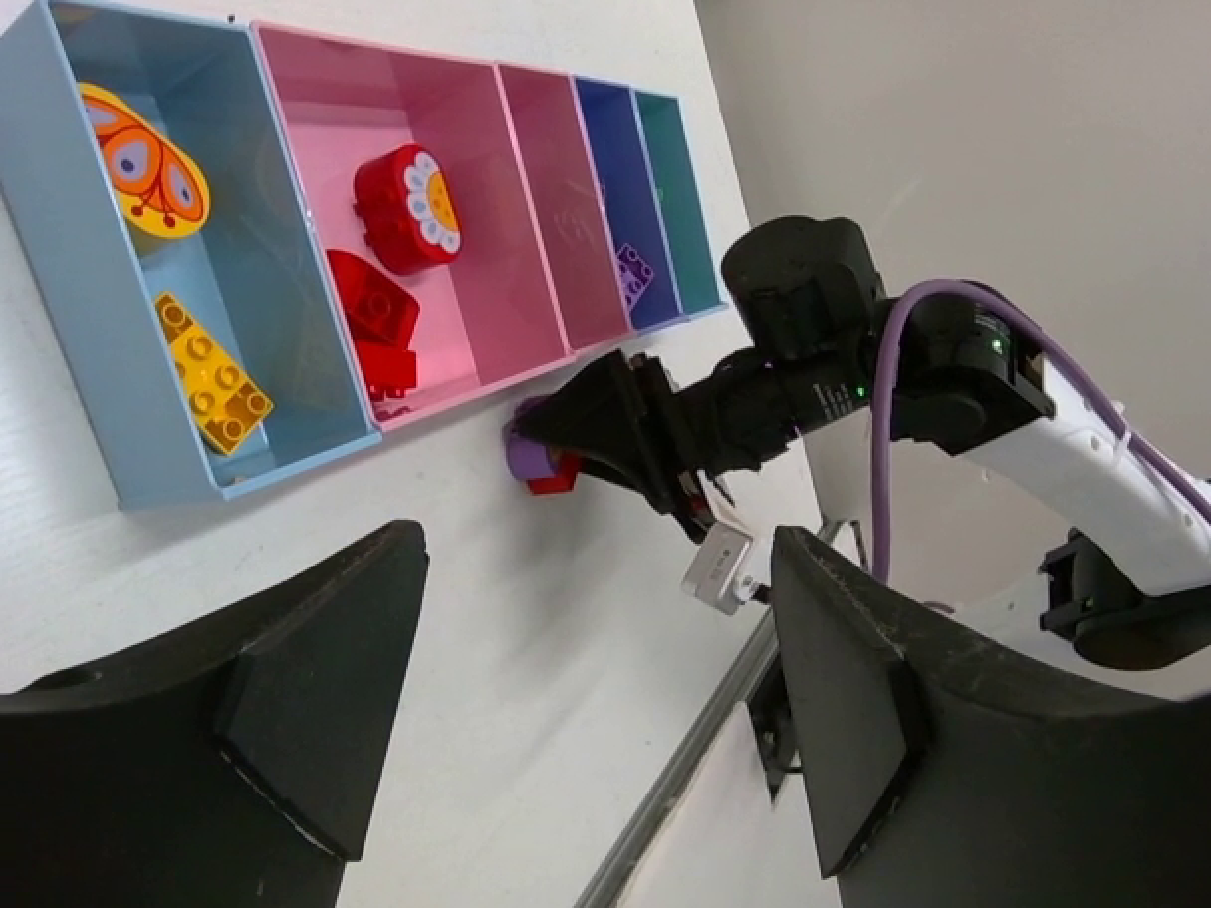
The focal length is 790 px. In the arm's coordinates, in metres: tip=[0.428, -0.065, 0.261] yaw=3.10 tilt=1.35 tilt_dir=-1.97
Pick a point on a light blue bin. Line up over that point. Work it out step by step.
Light blue bin: pixel (249, 277)
Where the gripper would land: (43, 597)
Offset right in the picture: about 0.042 m
Offset up in the picture: about 0.138 m
Picture right, in the arm's axes = (cos(yaw), sin(yaw)) = (cos(3.10), sin(3.10)) = (-0.999, 0.042)
Picture up, in the arm's axes = (-sin(yaw), cos(yaw)) = (-0.042, -0.999)
Move = offset right * picture right + offset up * picture up = 0.042 * (-0.999, 0.042) + 0.138 * (-0.042, -0.999) = (-0.048, -0.136) m
New position = tip + move = (0.428, -0.065) + (-0.048, -0.136) = (0.380, -0.201) m
Distance to move = sqrt((-0.048)^2 + (-0.136)^2) = 0.144 m
Lined up to begin with (within 0.02 m)? 0.144 >= 0.02, so no
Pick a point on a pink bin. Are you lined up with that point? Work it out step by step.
Pink bin: pixel (355, 98)
Where the gripper would land: (43, 597)
Offset right in the picture: about 0.088 m
Offset up in the picture: about 0.265 m
Picture right, in the arm's axes = (cos(yaw), sin(yaw)) = (cos(3.10), sin(3.10)) = (-0.999, 0.042)
Picture up, in the arm's axes = (-sin(yaw), cos(yaw)) = (-0.042, -0.999)
Move = offset right * picture right + offset up * picture up = 0.088 * (-0.999, 0.042) + 0.265 * (-0.042, -0.999) = (-0.099, -0.261) m
New position = tip + move = (0.428, -0.065) + (-0.099, -0.261) = (0.329, -0.326) m
Distance to move = sqrt((-0.099)^2 + (-0.261)^2) = 0.279 m
Lined up (within 0.02 m)? 0.279 >= 0.02, so no
